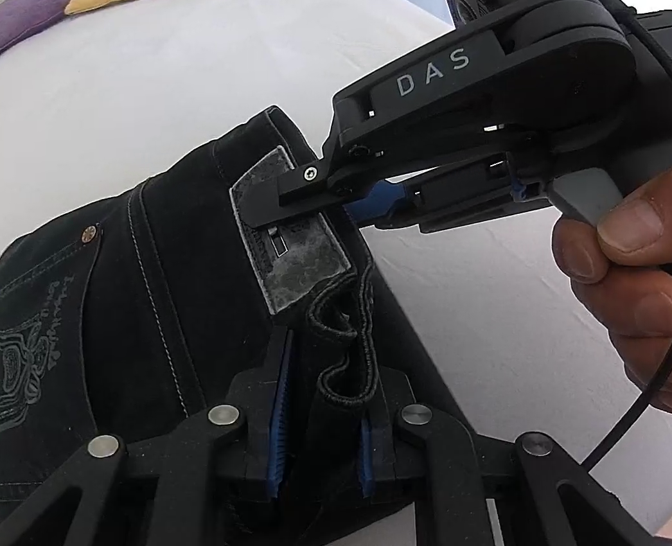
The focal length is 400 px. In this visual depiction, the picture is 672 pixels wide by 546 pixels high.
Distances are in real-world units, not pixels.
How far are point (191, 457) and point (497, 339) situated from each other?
211mm

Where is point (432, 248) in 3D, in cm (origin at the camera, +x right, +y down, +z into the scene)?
(6.9, -1.7, 27.8)

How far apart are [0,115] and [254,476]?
0.632 meters

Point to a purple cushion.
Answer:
(3, 26)

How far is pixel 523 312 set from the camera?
9.76 inches

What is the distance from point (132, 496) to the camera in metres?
0.069

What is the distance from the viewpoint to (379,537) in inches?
6.61

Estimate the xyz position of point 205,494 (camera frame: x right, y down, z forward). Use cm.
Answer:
(-2.3, 4.1, 6.2)

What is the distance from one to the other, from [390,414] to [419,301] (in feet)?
0.549

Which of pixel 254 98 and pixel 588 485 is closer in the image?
pixel 588 485

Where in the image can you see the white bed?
(138, 80)

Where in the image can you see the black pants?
(125, 311)

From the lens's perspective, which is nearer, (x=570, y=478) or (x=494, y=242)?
(x=570, y=478)

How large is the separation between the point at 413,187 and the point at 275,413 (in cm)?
9.9

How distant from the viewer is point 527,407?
0.207m

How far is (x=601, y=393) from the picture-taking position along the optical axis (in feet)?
0.690

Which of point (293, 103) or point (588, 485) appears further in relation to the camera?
point (293, 103)

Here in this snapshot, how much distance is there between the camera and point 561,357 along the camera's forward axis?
227 mm

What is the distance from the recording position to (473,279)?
0.865ft

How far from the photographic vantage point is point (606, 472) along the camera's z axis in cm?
17.7
